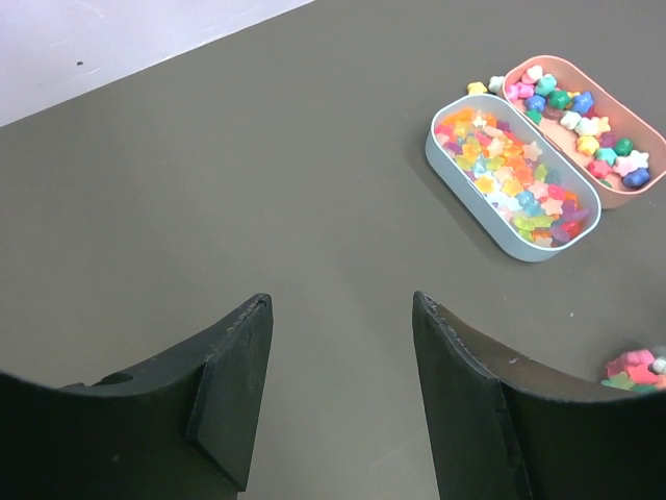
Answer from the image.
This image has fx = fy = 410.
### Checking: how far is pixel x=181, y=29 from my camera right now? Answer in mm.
Estimated at 498 mm.

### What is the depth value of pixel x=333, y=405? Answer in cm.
Approximately 36 cm.

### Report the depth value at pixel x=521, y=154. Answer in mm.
Roughly 446 mm.

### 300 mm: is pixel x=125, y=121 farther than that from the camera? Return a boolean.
true

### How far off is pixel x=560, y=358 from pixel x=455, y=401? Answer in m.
0.35 m or so.

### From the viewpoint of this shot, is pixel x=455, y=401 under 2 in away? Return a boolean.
false

